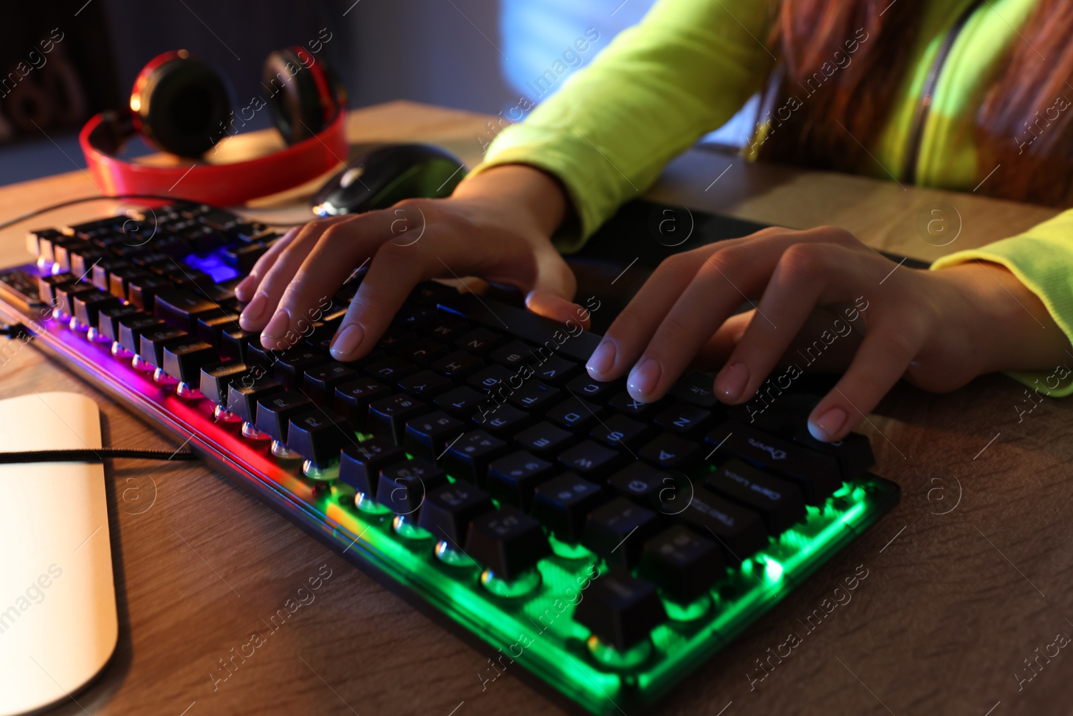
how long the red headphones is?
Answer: 19.2cm
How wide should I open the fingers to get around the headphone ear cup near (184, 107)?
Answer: 7.2cm
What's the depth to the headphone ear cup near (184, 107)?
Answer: 69.4cm
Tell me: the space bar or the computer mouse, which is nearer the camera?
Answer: The space bar
